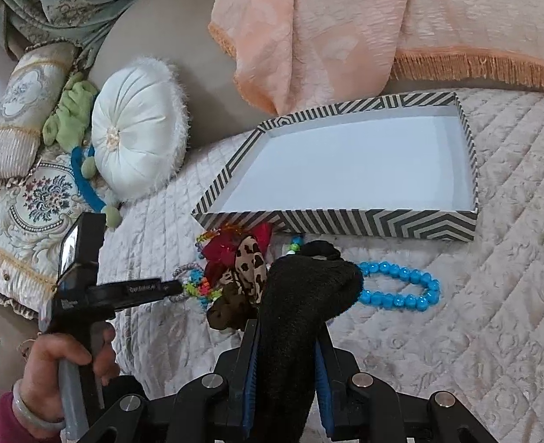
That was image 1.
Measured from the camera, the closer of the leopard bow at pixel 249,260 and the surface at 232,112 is the leopard bow at pixel 249,260.
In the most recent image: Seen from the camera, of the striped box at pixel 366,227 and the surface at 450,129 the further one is the surface at 450,129.
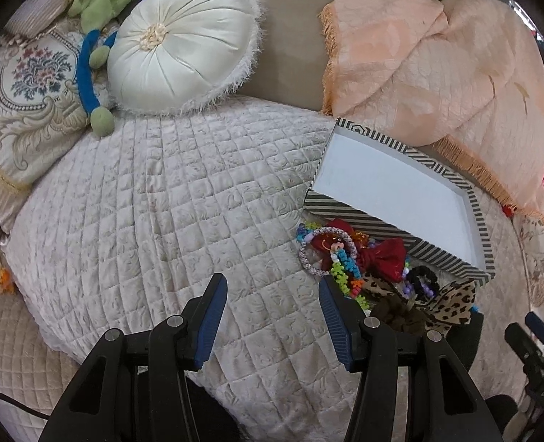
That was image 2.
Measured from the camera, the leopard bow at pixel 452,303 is 6 inches away.
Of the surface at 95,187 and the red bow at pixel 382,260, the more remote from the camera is the surface at 95,187.
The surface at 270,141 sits 14 inches from the camera.
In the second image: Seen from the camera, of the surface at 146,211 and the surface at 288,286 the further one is the surface at 146,211.
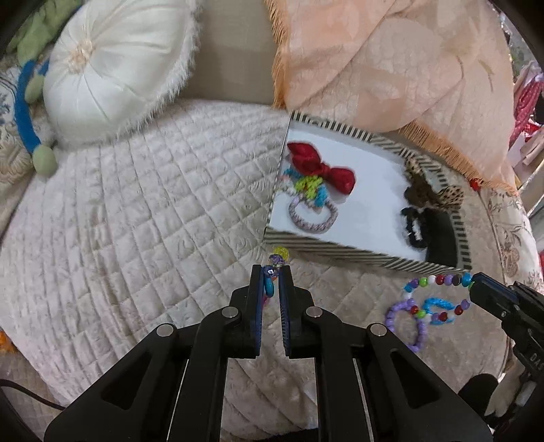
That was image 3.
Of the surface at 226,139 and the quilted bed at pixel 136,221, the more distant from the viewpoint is the surface at 226,139.
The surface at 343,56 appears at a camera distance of 10 inches.
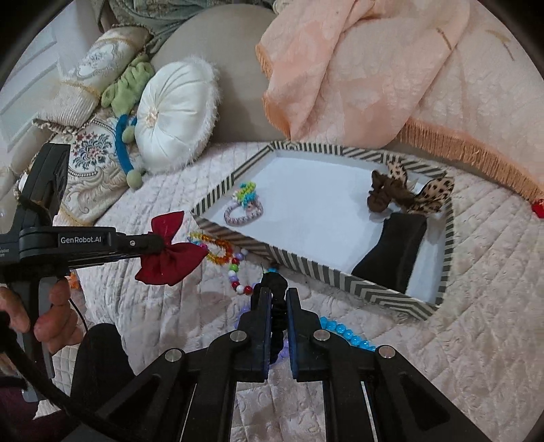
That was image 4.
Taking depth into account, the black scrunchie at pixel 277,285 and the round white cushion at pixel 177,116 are 21 inches apart.
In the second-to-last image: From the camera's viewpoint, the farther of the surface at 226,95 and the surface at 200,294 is the surface at 226,95.
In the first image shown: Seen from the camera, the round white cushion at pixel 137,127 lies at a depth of 22 inches.
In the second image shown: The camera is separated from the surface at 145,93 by 13 inches.
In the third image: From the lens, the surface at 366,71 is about 11 inches away.
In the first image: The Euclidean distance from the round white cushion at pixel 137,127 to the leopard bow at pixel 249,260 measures 21 inches.
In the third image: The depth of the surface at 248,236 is 9 inches.
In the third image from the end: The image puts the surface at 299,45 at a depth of 15 inches.
